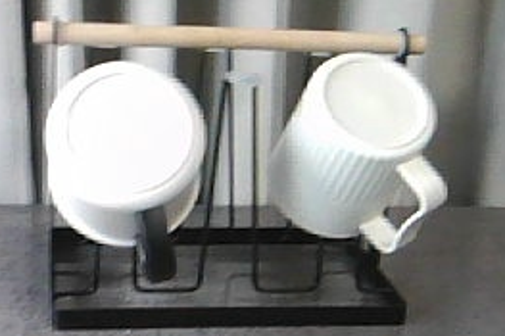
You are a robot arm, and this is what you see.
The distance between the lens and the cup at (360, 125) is 0.526 metres.
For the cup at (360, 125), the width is 0.098 metres.
